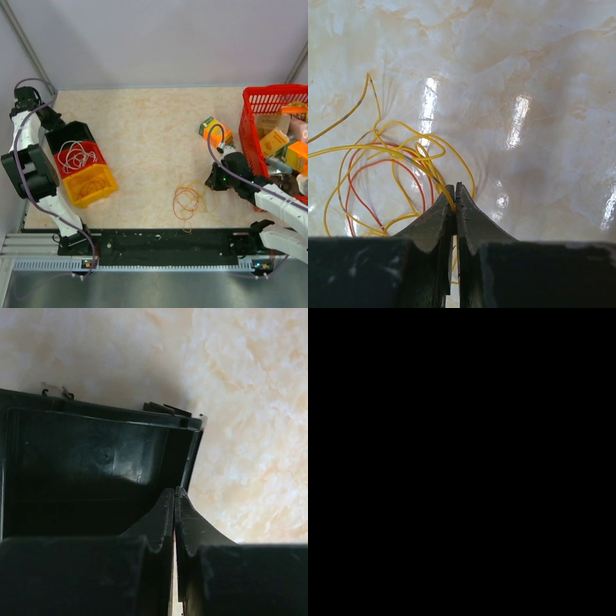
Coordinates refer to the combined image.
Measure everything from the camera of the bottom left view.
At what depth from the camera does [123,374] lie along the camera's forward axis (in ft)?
0.786

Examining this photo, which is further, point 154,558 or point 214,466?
point 214,466

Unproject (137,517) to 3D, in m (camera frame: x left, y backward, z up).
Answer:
(0.017, -0.271, -0.060)

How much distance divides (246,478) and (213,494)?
0.194 feet

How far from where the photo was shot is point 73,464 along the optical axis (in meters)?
0.249

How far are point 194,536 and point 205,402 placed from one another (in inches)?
9.10

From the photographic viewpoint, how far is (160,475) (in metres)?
0.288

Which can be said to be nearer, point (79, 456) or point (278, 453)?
point (79, 456)

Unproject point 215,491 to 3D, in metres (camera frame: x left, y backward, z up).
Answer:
(-0.085, -0.341, -0.041)

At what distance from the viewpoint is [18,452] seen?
0.740 feet

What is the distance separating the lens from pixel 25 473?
234 millimetres

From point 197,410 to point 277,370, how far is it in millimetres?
126

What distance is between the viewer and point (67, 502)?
0.258 metres

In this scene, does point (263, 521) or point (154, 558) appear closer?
point (154, 558)

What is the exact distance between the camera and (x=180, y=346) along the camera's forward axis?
251 mm

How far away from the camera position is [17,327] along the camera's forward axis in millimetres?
198

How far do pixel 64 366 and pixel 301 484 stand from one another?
409 millimetres
